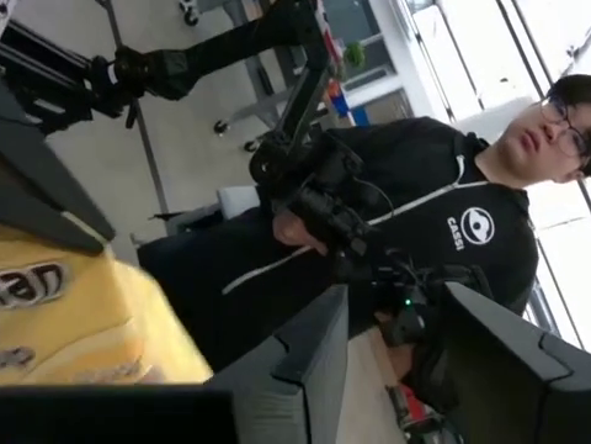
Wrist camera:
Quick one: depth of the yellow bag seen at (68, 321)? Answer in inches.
4.7in
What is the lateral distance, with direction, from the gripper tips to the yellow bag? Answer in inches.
left: 3.8in
